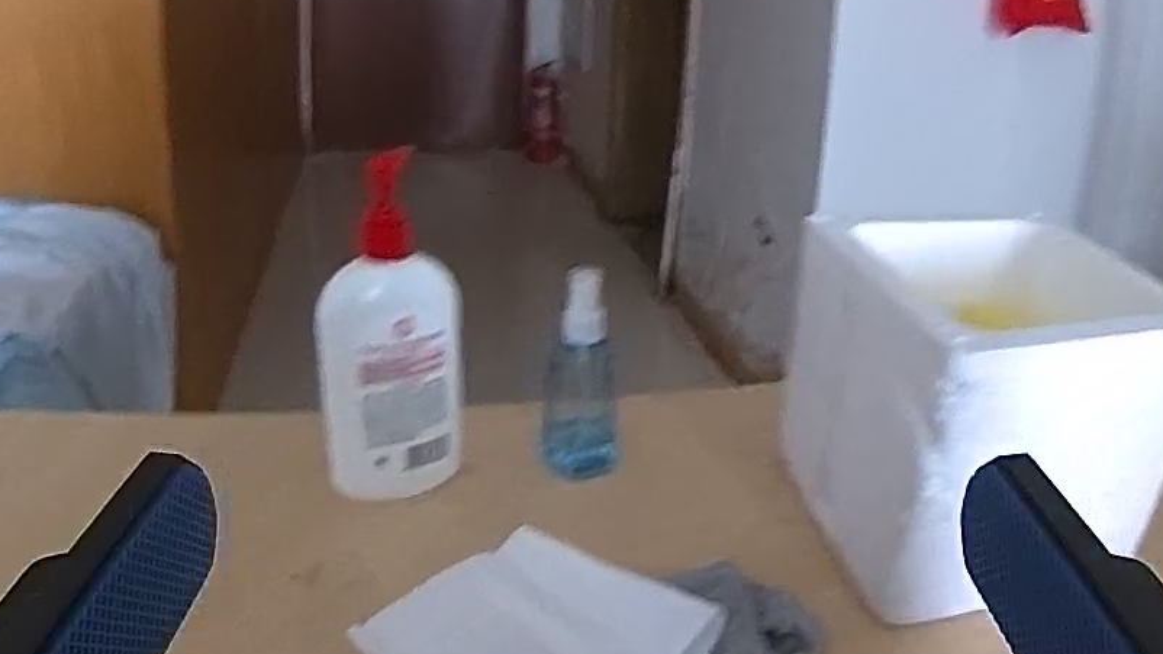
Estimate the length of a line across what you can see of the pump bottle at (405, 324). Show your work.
True size ≈ 8.0 cm
Edges: (315, 326), (460, 323)
Size in the image = √((460 − 315)² + (326 − 323)²) = 145 px
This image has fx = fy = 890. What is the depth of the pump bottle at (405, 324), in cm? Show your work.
Depth = focal length × true size / size in the image = 890 × 8.0 / 145 = 49.1 cm
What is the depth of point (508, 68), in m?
4.18
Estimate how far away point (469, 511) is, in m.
0.49
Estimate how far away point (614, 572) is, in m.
0.40
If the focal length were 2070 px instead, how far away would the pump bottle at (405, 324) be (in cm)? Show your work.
Depth = focal length × true size / size in the image = 2070 × 8.0 / 145 = 114.2 cm
